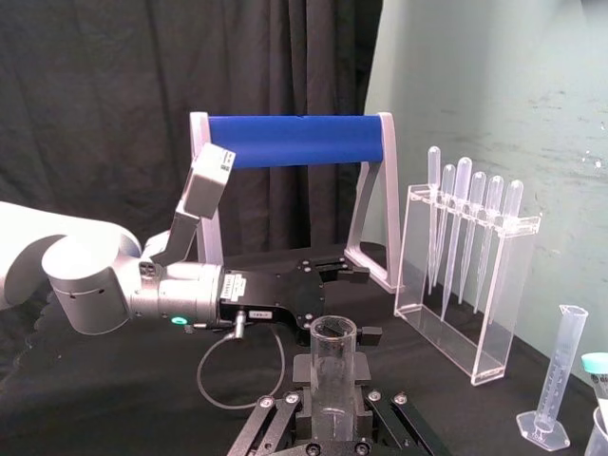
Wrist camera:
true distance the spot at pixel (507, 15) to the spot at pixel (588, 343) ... 672 millimeters.
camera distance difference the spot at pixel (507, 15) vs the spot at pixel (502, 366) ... 348 millimeters.
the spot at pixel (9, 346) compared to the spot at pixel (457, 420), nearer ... The spot at pixel (457, 420).
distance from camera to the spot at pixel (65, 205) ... 1136 millimeters.
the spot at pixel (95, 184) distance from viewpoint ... 1128 millimeters.
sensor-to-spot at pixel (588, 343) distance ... 684 millimeters.
